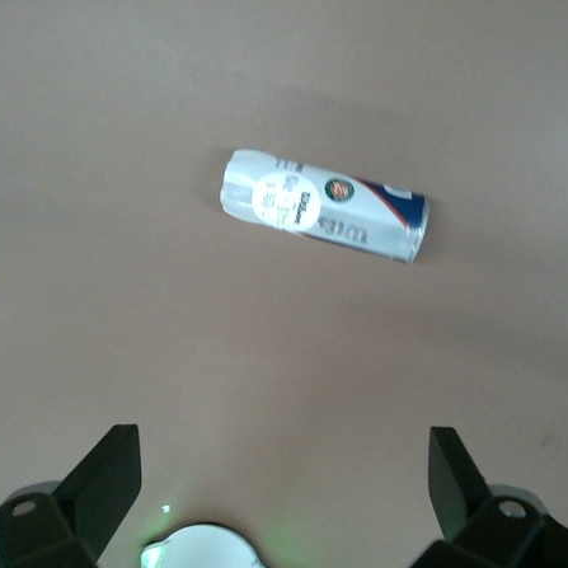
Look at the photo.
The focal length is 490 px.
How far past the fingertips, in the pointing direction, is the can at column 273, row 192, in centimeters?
31.6 cm from the fingertips.

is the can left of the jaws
Yes

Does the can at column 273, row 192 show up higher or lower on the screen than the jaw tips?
In the image, the can at column 273, row 192 appears higher than the jaw tips.

